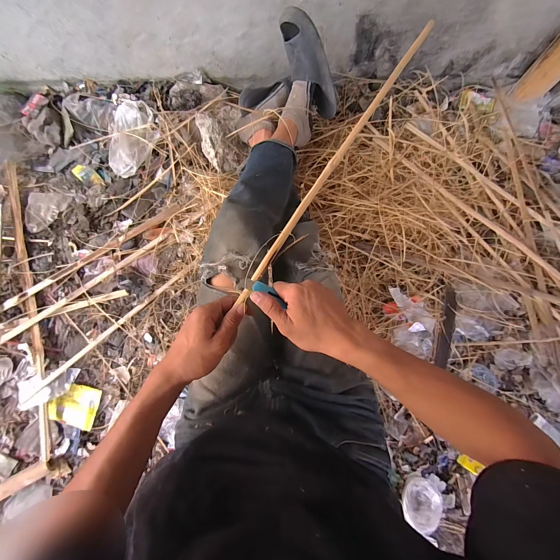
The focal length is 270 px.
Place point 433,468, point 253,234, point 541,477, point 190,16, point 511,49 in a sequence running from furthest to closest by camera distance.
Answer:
1. point 511,49
2. point 190,16
3. point 433,468
4. point 253,234
5. point 541,477

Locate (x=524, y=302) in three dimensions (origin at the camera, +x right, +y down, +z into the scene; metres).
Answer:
(0.705, 0.066, 0.771)

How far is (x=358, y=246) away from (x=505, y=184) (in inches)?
21.46

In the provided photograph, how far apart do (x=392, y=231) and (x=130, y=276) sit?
76.9 centimetres

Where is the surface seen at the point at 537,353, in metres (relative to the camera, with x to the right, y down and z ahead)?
(0.701, 0.201, 0.730)

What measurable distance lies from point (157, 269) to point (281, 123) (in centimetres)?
54.7

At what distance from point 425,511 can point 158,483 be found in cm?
63.3

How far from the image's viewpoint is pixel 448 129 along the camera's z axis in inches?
34.71

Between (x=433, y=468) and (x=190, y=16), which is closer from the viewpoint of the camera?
(x=433, y=468)

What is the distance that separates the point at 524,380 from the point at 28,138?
1698 millimetres

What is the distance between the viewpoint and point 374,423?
1.516 ft

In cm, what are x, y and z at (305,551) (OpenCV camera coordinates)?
(2.5, 26.6, 26.2)

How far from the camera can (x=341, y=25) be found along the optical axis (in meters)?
0.777

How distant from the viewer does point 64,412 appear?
73.0 cm

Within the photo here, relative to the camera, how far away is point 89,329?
78.0 centimetres

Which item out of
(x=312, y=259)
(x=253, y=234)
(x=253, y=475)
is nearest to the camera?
(x=253, y=475)

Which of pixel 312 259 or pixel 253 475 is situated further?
pixel 312 259

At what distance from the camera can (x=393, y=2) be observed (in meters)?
0.729

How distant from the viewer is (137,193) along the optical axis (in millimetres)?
860

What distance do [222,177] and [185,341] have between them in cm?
59.9

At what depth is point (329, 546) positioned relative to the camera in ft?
0.879

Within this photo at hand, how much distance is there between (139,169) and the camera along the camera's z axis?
877mm

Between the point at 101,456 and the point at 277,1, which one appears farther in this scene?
the point at 277,1
